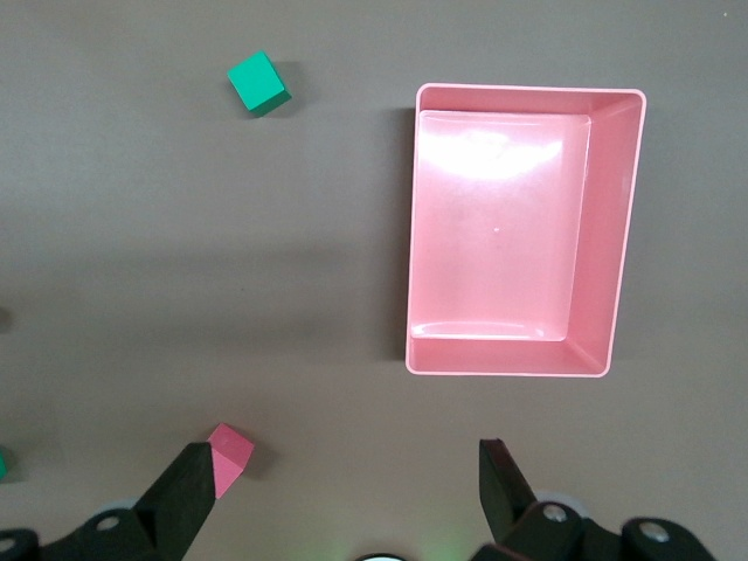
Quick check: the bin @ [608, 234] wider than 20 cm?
Yep

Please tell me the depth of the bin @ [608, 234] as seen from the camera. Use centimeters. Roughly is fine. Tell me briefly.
The camera sees the bin @ [608, 234] at a depth of 53 cm.

